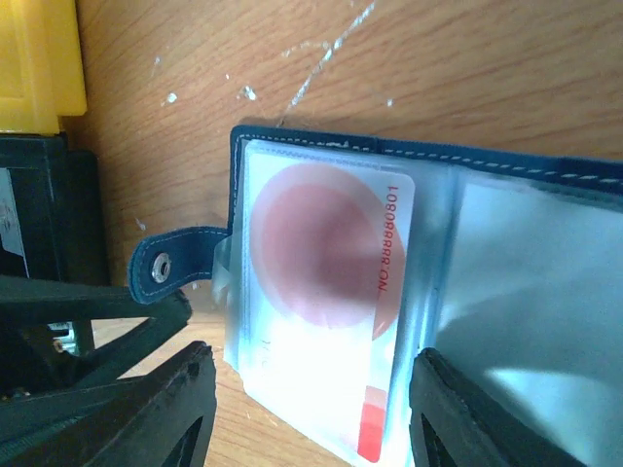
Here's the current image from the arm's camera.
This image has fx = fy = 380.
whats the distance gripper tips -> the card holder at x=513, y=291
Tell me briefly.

The straight-line distance between the gripper tips and the card holder at x=513, y=291 is 0.048 metres.

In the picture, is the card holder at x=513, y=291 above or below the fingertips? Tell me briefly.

The card holder at x=513, y=291 appears above the fingertips in the picture.

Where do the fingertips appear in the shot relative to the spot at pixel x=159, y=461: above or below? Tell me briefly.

In the shot, the fingertips are above the spot at pixel x=159, y=461.

